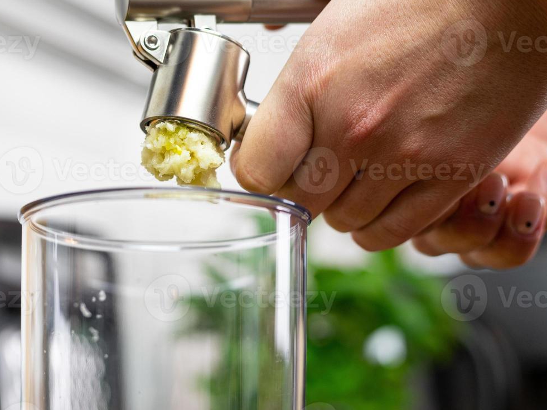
Q1. Quick check: width of the crushed garlic (inches)? Number only.
A1. 1.0

Q2. longest dimension the glass rim
Measure in inches. Number only.
A2. 3.2

Q3. The crushed garlic or the glass rim: which one is farther away from the camera?
A3. crushed garlic

